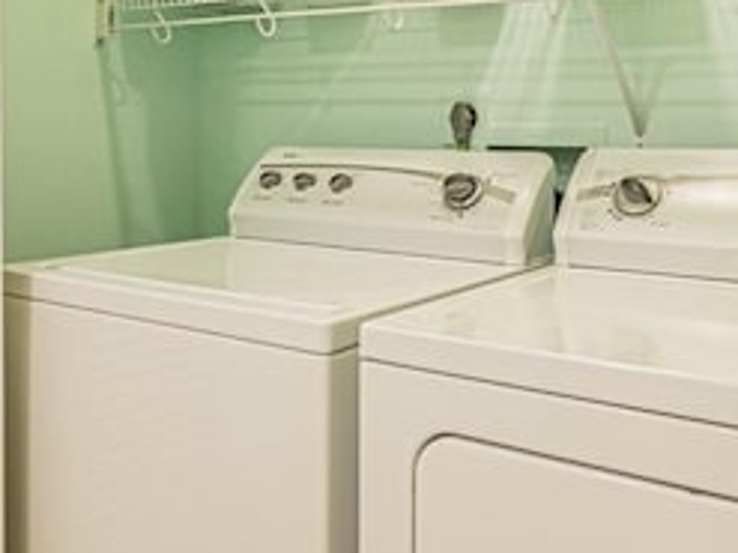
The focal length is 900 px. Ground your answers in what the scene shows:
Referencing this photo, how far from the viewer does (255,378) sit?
1315 mm

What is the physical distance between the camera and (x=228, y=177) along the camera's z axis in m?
2.55

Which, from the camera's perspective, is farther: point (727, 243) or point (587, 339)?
point (727, 243)

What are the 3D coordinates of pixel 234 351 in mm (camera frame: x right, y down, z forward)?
(-190, 100, 1336)

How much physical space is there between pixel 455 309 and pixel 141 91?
1.43 metres

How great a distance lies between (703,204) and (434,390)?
67 centimetres

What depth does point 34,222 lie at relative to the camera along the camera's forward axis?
2229 mm

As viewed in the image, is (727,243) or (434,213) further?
(434,213)

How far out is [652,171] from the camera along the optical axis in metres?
1.61

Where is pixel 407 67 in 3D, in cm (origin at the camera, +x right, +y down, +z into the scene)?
(10, -52, 216)

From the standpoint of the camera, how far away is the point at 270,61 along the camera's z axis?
240 cm

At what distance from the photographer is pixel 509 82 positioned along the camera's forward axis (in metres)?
2.00

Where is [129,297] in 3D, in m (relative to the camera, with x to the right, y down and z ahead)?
(-0.38, 0.03, 1.50)

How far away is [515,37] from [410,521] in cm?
119

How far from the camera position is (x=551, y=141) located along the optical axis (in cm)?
195

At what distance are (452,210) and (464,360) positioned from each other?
0.69 meters

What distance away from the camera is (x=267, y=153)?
223cm

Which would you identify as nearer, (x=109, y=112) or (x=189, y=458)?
(x=189, y=458)

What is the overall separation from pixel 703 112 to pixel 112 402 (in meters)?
1.24

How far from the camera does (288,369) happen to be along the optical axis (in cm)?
128

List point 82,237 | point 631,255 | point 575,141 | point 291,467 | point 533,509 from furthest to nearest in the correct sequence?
1. point 82,237
2. point 575,141
3. point 631,255
4. point 291,467
5. point 533,509

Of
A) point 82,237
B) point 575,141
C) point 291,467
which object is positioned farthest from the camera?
point 82,237

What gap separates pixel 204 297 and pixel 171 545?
0.38 m
